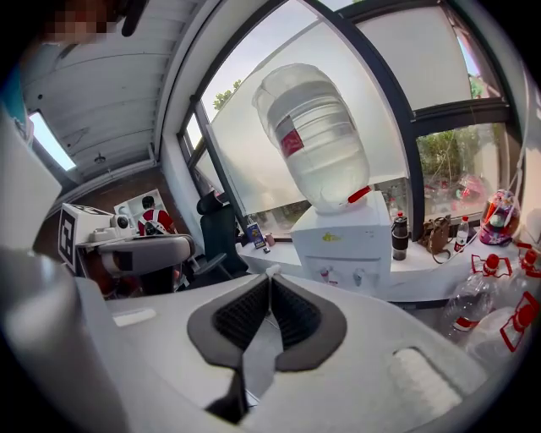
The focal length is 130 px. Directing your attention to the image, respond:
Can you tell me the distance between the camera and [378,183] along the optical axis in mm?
700

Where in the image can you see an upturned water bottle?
[317, 139]

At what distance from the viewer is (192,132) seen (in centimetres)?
168.1

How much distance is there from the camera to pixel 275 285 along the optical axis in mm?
88

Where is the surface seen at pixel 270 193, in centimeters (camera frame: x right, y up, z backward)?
(0.1, 19.8, -123.7)

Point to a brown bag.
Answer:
(439,232)

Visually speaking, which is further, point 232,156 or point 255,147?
point 232,156

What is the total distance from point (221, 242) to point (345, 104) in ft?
3.87

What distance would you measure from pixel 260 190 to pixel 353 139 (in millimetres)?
1079

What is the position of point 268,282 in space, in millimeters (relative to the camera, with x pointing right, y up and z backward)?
(-2, -55, -94)

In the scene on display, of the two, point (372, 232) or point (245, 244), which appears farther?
point (245, 244)

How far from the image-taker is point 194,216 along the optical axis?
2047 mm

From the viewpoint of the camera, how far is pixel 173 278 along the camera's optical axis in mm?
116

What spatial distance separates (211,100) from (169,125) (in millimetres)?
1019

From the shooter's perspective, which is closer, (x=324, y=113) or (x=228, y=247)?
(x=324, y=113)

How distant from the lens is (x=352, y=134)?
0.27 m

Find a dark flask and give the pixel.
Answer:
[399,236]

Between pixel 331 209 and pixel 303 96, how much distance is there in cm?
31.9

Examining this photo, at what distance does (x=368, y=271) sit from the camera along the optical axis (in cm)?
30.0

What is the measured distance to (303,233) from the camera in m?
0.39
